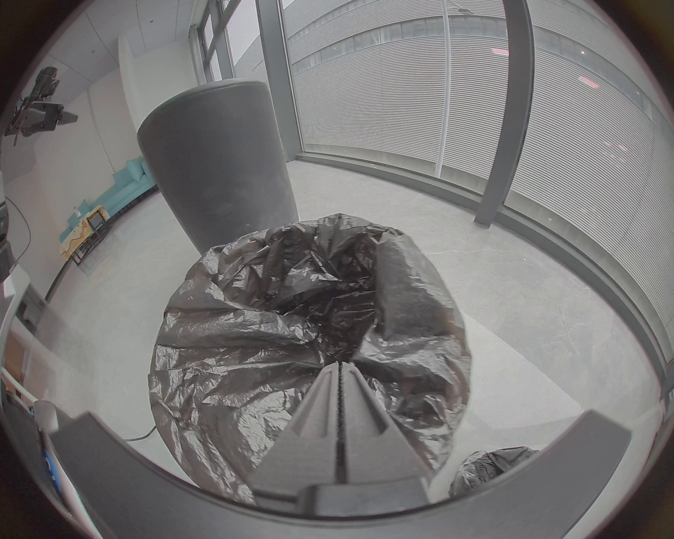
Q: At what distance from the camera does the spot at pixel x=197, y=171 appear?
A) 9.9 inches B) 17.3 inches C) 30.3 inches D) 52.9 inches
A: A
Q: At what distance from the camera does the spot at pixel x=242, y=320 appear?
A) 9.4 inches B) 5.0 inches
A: B
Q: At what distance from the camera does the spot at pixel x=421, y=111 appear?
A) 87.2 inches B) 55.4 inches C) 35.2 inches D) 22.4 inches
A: D
